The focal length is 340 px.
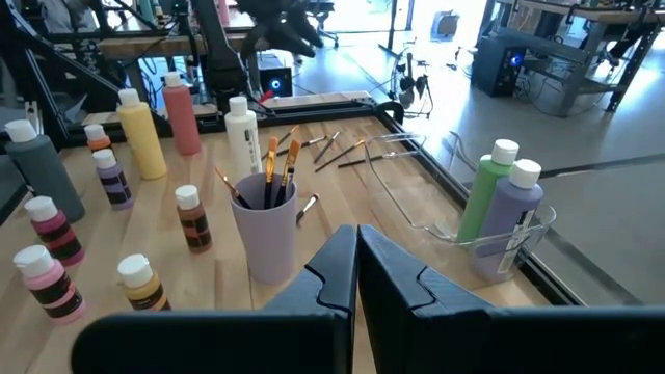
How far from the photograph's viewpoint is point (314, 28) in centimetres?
58.2

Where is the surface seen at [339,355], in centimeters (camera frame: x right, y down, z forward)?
(0.1, 1.9, 3.7)

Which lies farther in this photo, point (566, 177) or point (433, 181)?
point (566, 177)

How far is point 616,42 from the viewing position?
2.766 m

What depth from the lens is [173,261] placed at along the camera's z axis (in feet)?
1.526

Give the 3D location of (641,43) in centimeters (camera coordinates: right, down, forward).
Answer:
(256.5, -115.4, 273.9)

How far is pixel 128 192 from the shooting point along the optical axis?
552mm

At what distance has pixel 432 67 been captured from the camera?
4.127m

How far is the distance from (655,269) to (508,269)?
1741 millimetres

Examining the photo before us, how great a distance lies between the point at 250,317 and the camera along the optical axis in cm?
3.6

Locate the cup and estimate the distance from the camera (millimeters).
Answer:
(264,234), 379 millimeters

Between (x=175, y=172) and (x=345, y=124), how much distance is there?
407 mm

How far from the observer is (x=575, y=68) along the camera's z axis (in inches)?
109.99

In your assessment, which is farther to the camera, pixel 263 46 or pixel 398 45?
pixel 398 45

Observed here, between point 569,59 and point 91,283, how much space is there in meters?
3.522

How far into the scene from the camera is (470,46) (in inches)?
172.00

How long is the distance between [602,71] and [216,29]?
364.0cm

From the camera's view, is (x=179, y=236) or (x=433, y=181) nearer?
(x=179, y=236)

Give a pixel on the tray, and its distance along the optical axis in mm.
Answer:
[417,192], 605 mm
